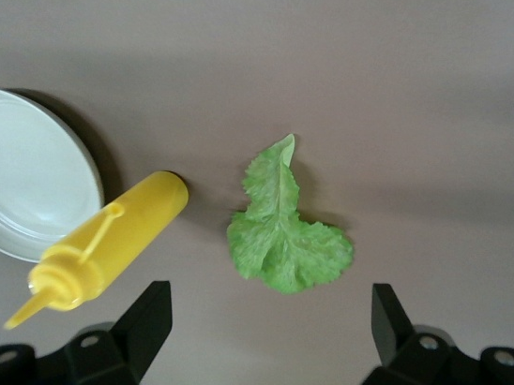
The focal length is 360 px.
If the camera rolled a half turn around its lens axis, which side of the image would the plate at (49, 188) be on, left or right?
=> right
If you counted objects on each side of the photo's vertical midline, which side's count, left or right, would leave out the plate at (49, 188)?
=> right
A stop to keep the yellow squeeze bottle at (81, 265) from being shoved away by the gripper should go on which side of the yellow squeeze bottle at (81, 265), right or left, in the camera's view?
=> left
